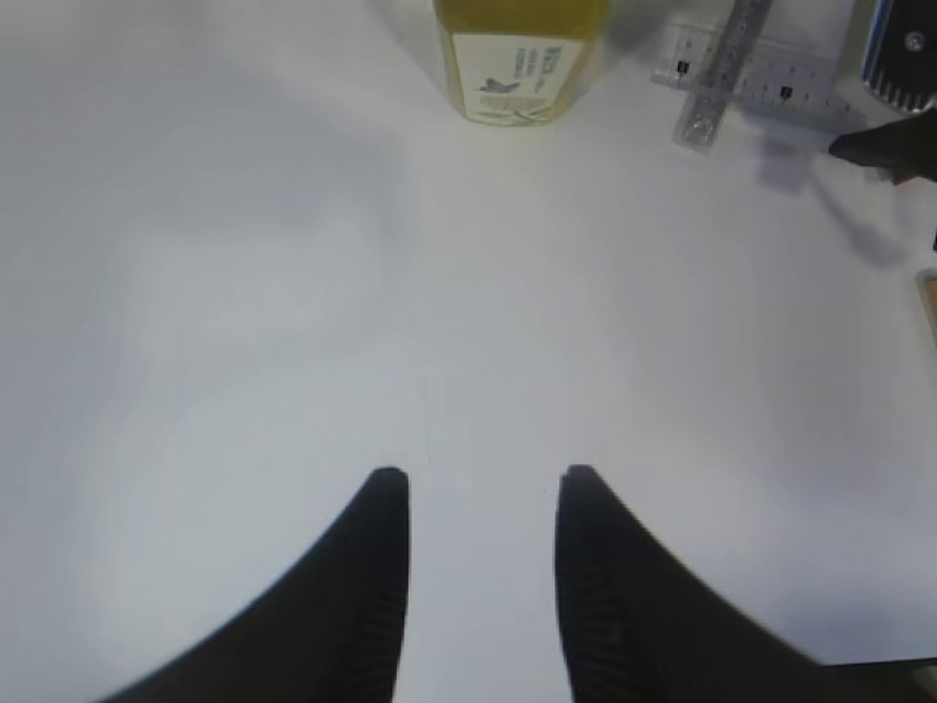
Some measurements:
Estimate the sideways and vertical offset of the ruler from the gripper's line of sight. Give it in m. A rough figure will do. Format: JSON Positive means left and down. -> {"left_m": -0.12, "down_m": -0.06}
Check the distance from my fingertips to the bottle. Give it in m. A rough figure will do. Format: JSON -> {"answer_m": 0.18}
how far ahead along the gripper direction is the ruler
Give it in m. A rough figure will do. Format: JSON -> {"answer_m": 0.28}
